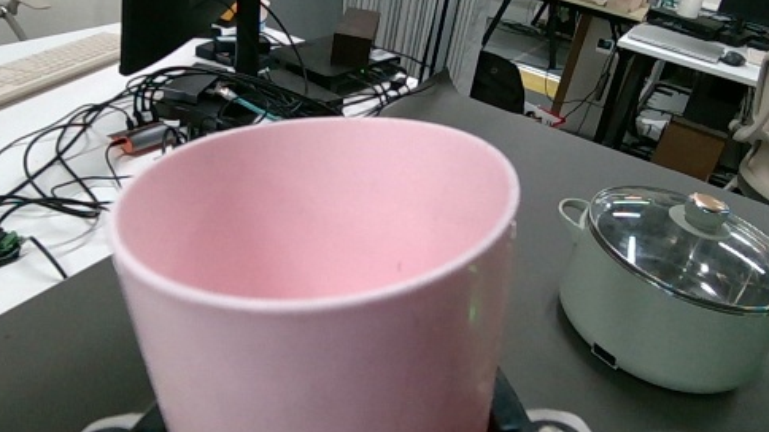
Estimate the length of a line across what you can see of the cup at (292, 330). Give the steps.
True span ≈ 5.8 cm
Opposite edges: (135, 330), (501, 330)
Span in the image = 501 − 135 = 366 px
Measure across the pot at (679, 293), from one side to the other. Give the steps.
True span ≈ 22.7 cm
Opposite edges: (591, 347), (739, 220)
Span in the image = √((739 − 591)² + (347 − 220)²) = 195 px
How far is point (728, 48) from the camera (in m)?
2.244
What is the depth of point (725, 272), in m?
0.641
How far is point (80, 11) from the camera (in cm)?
245.2
